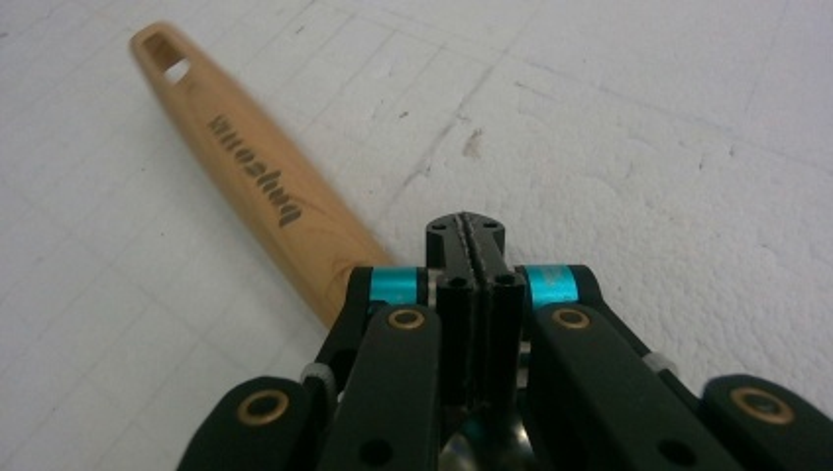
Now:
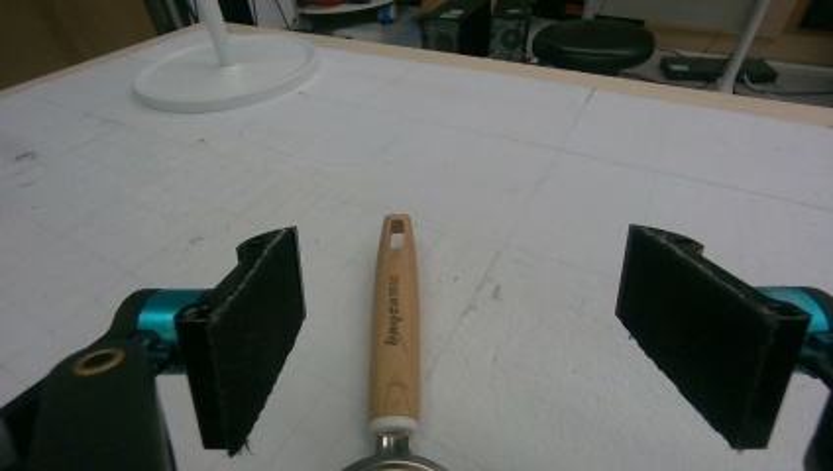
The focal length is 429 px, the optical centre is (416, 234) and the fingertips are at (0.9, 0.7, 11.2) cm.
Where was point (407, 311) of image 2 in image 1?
[283, 164]
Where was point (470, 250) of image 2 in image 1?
[440, 63]
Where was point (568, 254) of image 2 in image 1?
[619, 75]
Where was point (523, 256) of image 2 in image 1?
[534, 75]
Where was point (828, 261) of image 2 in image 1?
out of view
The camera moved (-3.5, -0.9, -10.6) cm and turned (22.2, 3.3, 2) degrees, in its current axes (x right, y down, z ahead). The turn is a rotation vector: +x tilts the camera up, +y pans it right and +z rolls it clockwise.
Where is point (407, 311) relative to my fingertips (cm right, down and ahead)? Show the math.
Match in image 1: (283, 164)
Lens distortion: small
With the camera's turn undone = (283, 164) rotated by (-22.2, -3.3, -2) degrees = (253, 338)
Disparity in x = 253 - 407 = -154 px
Pixels from centre = 253 - 416 = -163 px
Depth = (focal length * move right - pixels from centre * move ahead) / disparity = (429 * (-3.5) - (-163) * (-10.6)) / (-154) = (-1501.5 - 1727.8) / (-154) = -3229.3 / (-154) = 21.0 cm
Right of the camera = (x - centre x) * depth / focal length = (407 - 416) * 21.0 / 429 = -0.4 cm
Down from the camera = (y - centre y) * depth / focal length = (311 - 234) * 21.0 / 429 = 3.8 cm
From the fingertips = (right, down, depth) - fingertips = (-0.4, 3.8, 21.0) - (0.9, 0.7, 11.2) = (-1.3, 3.1, 9.8) cm
Is that point where the fingertips would close? no
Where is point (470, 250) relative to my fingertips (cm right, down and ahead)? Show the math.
Match in image 1: (440, 63)
Lens distortion: small
With the camera's turn undone = (440, 63) rotated by (-22.2, -3.3, -2) degrees = (411, 237)
Disparity in x = 411 - 470 = -59 px
Pixels from centre = 411 - 416 = -5 px
Depth = (focal length * move right - pixels from centre * move ahead) / disparity = (429 * (-3.5) - (-5) * (-10.6)) / (-59) = (-1501.5 - 53) / (-59) = -1554.5 / (-59) = 26.3 cm
Right of the camera = (x - centre x) * depth / focal length = (470 - 416) * 26.3 / 429 = 3.3 cm
Down from the camera = (y - centre y) * depth / focal length = (250 - 234) * 26.3 / 429 = 1.0 cm
From the fingertips = (right, down, depth) - fingertips = (3.3, 1.0, 26.3) - (0.9, 0.7, 11.2) = (2.4, 0.3, 15.1) cm
Is that point where the fingertips would close? no
